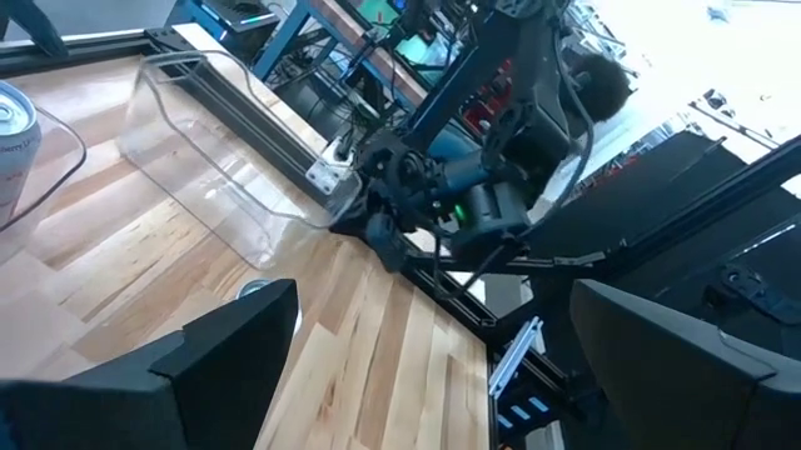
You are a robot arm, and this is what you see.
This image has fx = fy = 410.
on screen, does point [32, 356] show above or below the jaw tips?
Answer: below
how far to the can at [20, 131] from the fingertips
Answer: 29.8 cm
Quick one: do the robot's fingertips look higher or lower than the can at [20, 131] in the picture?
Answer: lower
